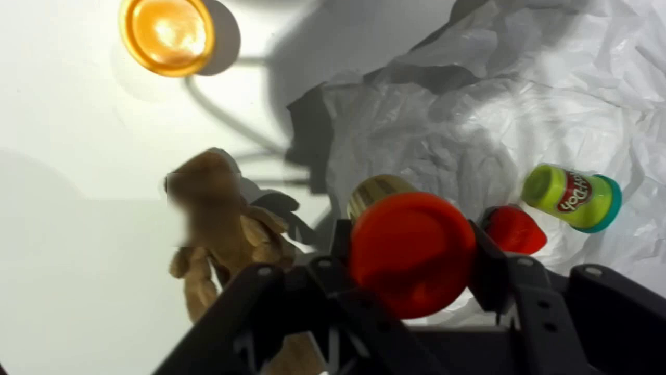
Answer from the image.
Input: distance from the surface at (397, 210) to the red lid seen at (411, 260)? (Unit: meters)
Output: 0.021
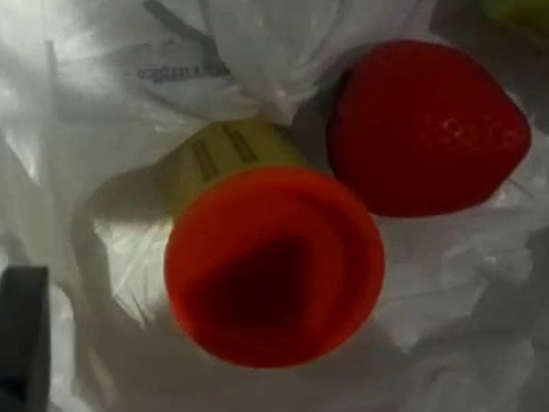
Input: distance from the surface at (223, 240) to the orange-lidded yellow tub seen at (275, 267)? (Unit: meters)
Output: 0.015
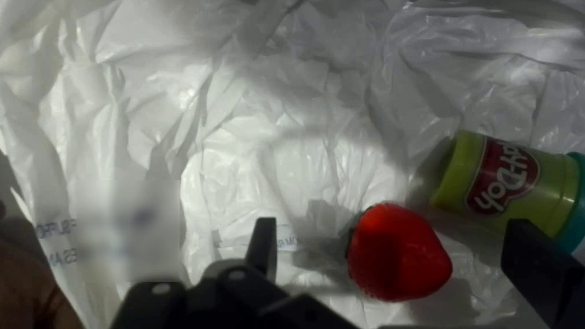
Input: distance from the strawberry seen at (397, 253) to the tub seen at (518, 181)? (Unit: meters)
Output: 0.057
